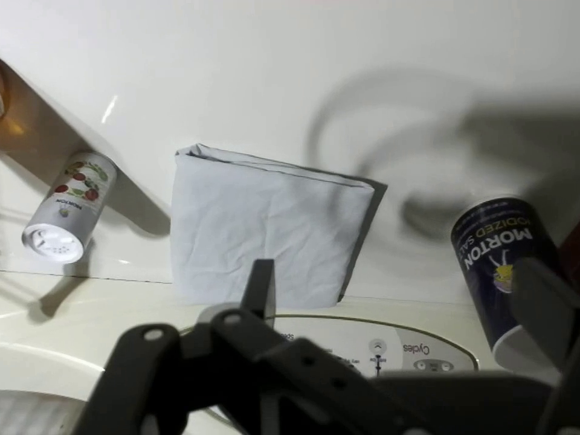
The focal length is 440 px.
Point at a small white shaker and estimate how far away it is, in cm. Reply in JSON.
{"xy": [71, 206], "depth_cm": 32.2}
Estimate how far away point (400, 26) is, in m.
0.30
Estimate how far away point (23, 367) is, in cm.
45.8
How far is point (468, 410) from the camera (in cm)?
8.5
